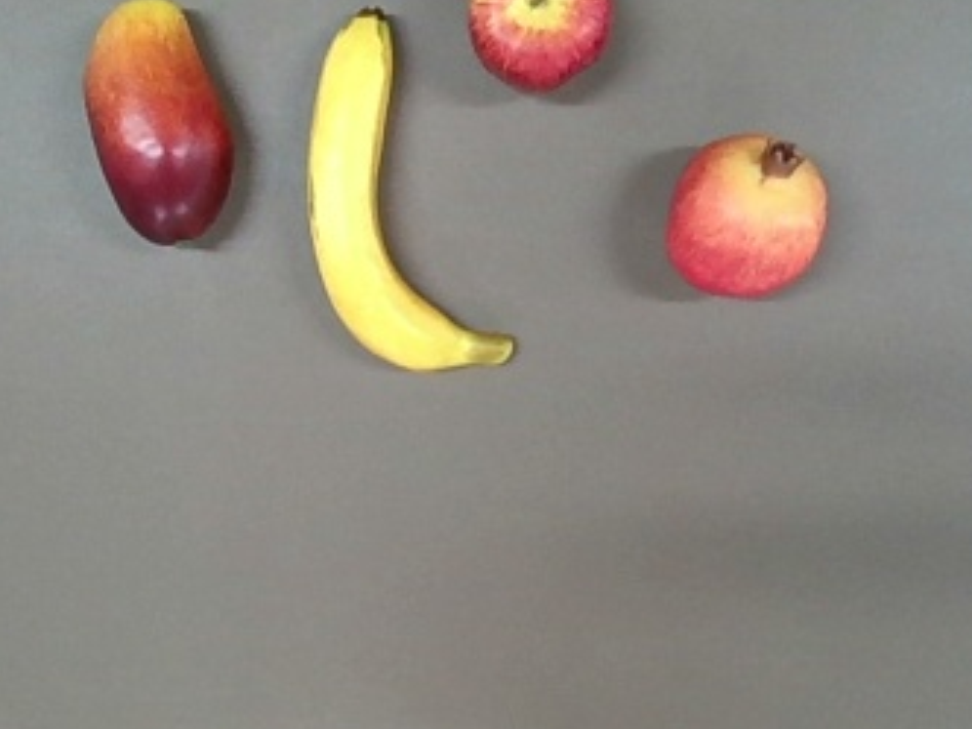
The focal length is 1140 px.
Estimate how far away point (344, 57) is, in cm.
56.6
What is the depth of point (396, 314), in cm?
58.6
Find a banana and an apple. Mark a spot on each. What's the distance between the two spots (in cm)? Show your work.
Banana: at (379, 305), depth ≈ 58.3 cm
Apple: at (750, 194), depth ≈ 52.9 cm
Offset across the image ≈ 18.4 cm
Depth offset = 58.3 - 52.9 = 5.4 cm
Straight-line distance = √(offset across the image² + depth offset²) = √(18.4² + 5.4²) = 19.2 cm
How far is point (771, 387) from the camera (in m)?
0.615
